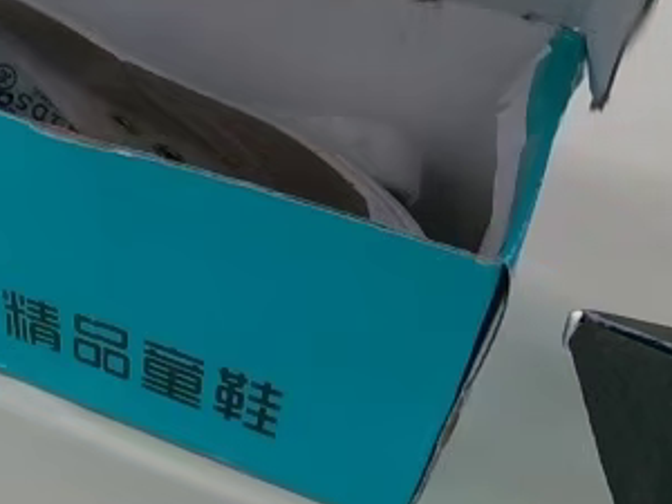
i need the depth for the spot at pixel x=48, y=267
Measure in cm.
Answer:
19.9 centimeters
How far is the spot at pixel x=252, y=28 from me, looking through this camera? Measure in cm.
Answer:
28.3 centimeters
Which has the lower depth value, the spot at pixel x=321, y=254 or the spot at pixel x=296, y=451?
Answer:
the spot at pixel x=321, y=254
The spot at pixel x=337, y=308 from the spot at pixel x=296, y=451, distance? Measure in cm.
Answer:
4.7 centimeters
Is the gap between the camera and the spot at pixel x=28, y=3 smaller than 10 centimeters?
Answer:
no
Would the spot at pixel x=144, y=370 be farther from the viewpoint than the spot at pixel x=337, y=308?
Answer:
yes
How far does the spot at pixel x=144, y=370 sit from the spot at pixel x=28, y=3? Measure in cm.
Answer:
10.4 centimeters
